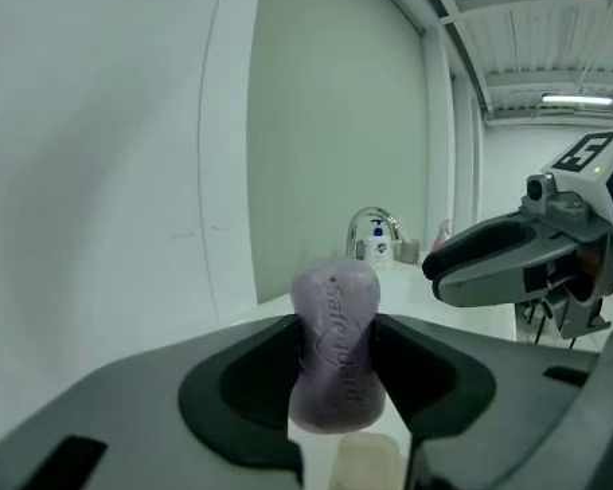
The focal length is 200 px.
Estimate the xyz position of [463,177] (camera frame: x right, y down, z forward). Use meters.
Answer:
(1.921, -0.797, 1.966)

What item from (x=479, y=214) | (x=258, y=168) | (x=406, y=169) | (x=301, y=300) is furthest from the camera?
(x=479, y=214)

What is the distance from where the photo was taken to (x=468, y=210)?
2.025m

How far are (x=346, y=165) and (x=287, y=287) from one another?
528 millimetres

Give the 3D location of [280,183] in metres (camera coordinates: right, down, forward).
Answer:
(-0.084, -0.189, 0.610)

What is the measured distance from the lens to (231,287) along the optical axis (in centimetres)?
43.4

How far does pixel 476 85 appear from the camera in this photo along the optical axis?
1867mm

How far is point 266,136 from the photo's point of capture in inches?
21.56

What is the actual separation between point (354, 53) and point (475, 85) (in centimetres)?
301.6

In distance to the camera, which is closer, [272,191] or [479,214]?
[272,191]

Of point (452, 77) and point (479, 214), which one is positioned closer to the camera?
point (452, 77)

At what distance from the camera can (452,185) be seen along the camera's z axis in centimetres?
140.7

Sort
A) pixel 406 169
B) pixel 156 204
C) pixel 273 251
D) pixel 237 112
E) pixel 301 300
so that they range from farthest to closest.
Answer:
pixel 406 169 → pixel 273 251 → pixel 237 112 → pixel 156 204 → pixel 301 300

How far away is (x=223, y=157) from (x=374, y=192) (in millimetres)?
766

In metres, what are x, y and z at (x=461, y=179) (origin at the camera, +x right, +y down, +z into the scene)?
(1.912, -0.784, 1.983)

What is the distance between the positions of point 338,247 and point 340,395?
2.464 ft

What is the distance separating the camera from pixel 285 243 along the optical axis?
66.7cm

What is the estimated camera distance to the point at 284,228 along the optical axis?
65.4cm

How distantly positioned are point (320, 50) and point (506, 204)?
440.8 centimetres

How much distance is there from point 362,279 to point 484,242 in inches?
5.51

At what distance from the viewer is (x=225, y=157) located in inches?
14.43

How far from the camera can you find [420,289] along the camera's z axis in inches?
27.63

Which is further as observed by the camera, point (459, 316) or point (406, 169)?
point (406, 169)
